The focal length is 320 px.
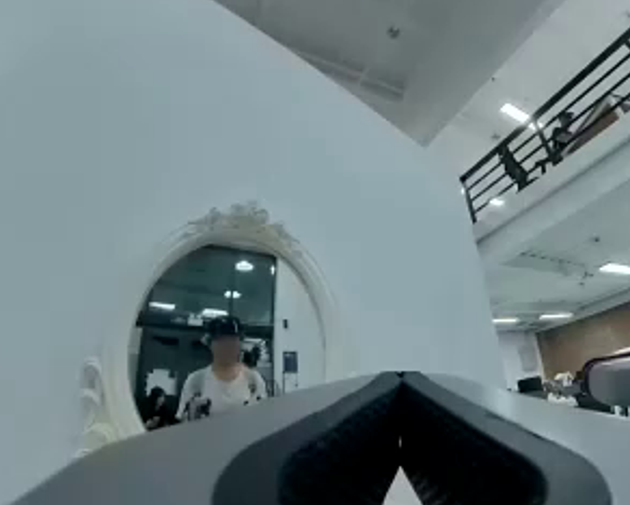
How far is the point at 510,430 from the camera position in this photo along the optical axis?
0.064 meters

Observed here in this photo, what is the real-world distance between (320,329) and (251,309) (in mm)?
181

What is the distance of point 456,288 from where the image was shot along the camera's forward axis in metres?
1.026

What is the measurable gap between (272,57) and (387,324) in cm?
110.9

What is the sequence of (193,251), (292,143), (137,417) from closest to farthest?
(137,417) < (193,251) < (292,143)

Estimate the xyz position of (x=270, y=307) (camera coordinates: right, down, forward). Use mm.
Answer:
(-111, 137, 833)

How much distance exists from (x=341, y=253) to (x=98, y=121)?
78.5cm

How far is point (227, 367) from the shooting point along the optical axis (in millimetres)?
743

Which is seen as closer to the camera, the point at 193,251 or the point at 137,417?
the point at 137,417

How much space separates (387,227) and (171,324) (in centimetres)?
67.1

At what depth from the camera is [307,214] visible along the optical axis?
94.2cm

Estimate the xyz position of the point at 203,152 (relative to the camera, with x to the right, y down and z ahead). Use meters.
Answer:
(-0.324, -0.278, 0.913)

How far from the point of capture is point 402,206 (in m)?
1.094

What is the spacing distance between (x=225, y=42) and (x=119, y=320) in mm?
1062

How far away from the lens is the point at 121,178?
0.801 metres

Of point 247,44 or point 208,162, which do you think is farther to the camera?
point 247,44

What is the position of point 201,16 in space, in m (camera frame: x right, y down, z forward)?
(-0.518, -0.950, 1.162)

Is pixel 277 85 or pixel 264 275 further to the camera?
pixel 277 85

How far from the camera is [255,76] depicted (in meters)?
1.119

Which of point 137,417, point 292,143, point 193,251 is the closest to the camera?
point 137,417

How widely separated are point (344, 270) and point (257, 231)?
0.834ft

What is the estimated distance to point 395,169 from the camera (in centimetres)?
116.7

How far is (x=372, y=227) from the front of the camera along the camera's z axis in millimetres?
1006
